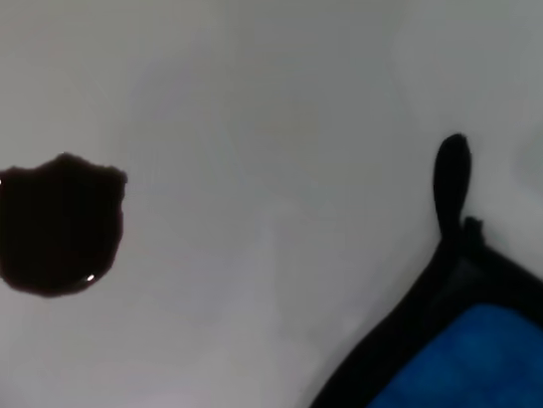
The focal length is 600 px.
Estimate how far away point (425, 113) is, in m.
0.252
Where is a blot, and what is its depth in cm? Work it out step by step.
Location: (60, 224)
Edge pixels: (63, 153), (63, 295)
Size in pixels = 295 - 153 = 142 px
Real size ~ 5.8 cm
Depth = focal length * real size / size in pixels = 600 * 5.8 / 142 = 24.5 cm
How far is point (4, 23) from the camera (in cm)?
26.5
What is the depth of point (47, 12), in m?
0.265
